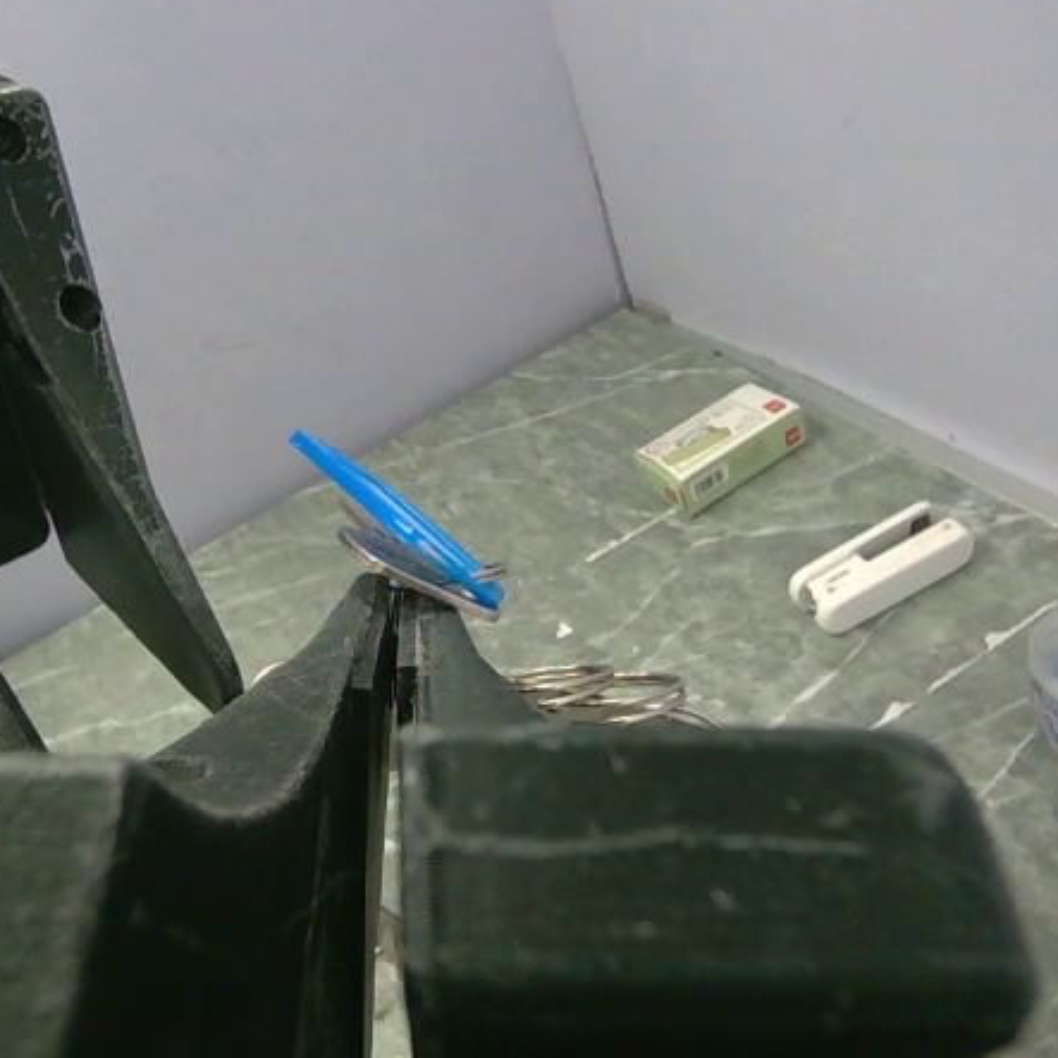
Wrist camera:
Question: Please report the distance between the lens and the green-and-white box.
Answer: ~66.7 centimeters

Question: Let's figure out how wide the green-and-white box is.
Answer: ~5.8 centimeters

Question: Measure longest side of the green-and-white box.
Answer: ~11.6 centimeters

